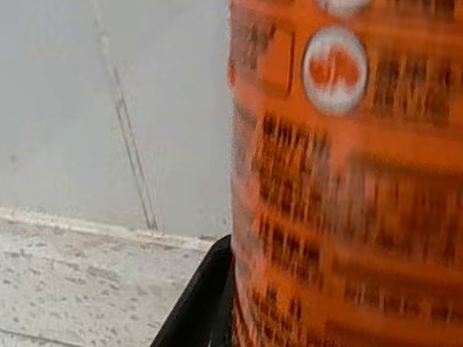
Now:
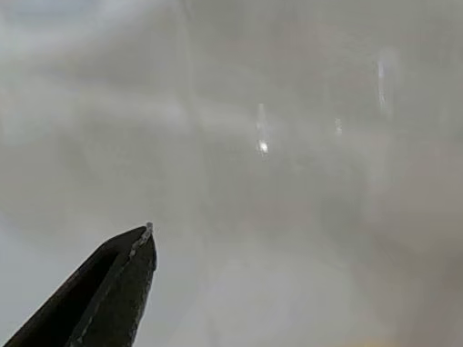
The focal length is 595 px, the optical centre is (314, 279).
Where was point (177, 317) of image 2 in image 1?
out of view
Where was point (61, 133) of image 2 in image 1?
out of view
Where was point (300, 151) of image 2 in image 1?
out of view
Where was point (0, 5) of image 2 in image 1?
out of view
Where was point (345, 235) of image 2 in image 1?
out of view
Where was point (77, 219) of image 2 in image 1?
out of view
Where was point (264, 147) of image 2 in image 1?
out of view
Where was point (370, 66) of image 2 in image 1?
out of view
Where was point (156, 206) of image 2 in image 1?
out of view
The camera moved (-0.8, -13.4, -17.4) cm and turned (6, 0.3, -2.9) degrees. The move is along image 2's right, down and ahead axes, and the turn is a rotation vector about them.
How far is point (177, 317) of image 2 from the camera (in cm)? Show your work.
Match in image 1: out of view, so can't triangulate
Depth ≈ 30.0 cm
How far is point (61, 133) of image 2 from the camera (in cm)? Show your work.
Match in image 1: out of view, so can't triangulate
Depth ≈ 25.5 cm
